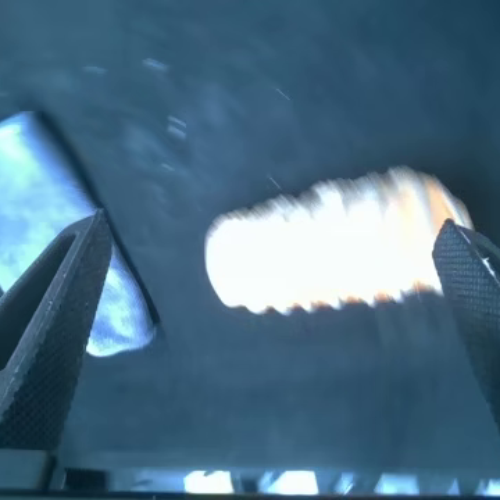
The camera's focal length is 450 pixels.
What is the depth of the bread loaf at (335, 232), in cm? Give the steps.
Actual size ≈ 6.8 cm
Endpoints: (326, 182), (349, 301)
Size in pixels = √((349 − 326)² + (301 − 182)²) = 121 px
Depth = focal length × actual size / size in pixels = 450 × 6.8 / 121 = 25.3 cm
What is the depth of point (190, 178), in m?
0.272
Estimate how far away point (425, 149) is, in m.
0.224
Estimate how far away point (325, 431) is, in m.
0.365
